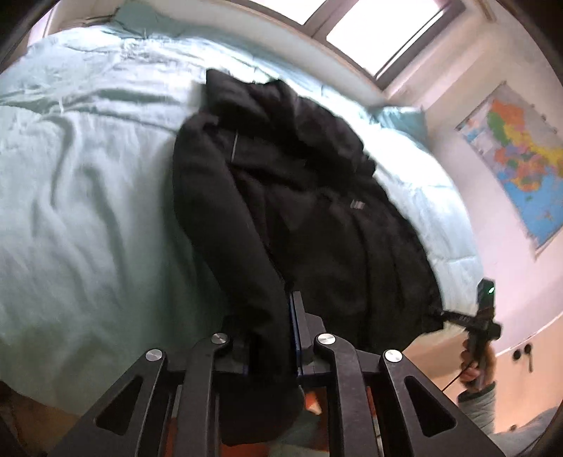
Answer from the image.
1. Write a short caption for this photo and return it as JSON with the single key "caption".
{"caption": "A black garment spread out on a bed with pale blue-green bedding"}
2. distance from camera to the spot at pixel [219, 60]? In millimetres, please. Number only.
504
3. I wonder if the spot at pixel [314, 153] is further away from the camera than the spot at pixel [110, 360]. (yes/no)
yes
4. Judge whether the large black jacket at [298, 182] lies more than 700 mm away from the camera. (yes/no)
no
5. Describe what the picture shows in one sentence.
A black garment lies across a bed with pale blue-green bedding beneath a slanted window, with a black gripper in the foreground, a hand holding another black device at the right, and a colourful map on the wall.
6. The large black jacket at [298, 182] from the spot at pixel [155, 326], distance? In millimetres, please. Number only.
238
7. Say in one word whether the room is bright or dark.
Bright
